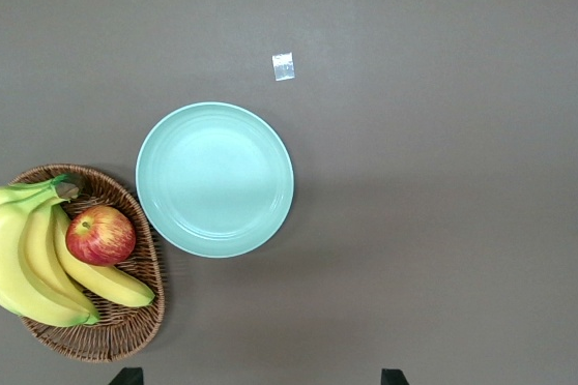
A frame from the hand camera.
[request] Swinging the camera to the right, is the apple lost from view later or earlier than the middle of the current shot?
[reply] Earlier
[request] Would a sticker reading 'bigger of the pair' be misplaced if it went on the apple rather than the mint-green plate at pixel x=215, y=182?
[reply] Yes
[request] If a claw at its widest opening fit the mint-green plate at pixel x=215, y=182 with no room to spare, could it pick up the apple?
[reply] Yes
